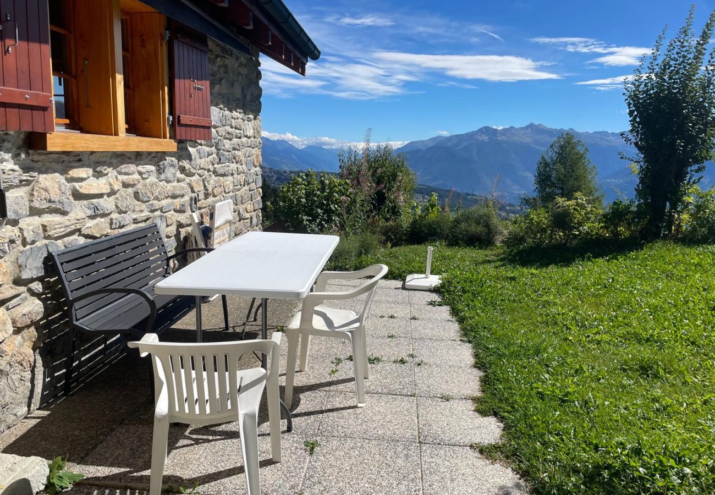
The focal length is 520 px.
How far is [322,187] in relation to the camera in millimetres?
9258

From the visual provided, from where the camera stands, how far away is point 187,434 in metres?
2.84

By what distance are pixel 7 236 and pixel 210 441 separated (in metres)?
1.51

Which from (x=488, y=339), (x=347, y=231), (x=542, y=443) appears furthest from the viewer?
(x=347, y=231)

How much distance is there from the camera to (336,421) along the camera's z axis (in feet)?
9.97

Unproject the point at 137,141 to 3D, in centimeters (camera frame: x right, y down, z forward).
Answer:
(-167, -81, 396)

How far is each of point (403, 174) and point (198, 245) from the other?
275 inches

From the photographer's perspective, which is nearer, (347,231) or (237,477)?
(237,477)

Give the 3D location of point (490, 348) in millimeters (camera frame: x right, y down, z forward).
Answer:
(1069, 812, 4195)

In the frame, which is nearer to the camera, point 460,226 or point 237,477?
point 237,477

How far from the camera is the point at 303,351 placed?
3.77 m

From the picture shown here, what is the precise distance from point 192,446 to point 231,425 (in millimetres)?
283

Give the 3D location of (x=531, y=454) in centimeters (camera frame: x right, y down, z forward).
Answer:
(89, 106, 266)

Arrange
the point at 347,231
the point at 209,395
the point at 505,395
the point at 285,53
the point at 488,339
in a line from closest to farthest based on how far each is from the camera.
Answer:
the point at 209,395 < the point at 505,395 < the point at 488,339 < the point at 285,53 < the point at 347,231

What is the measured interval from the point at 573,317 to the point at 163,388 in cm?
405

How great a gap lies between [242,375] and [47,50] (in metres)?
2.11

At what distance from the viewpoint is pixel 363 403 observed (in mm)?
3248

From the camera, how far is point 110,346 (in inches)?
149

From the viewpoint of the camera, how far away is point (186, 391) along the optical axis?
213cm

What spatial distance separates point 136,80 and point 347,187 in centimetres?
528

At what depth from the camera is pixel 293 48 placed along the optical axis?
7.23 m

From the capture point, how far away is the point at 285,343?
4.33 metres

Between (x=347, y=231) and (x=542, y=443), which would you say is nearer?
(x=542, y=443)
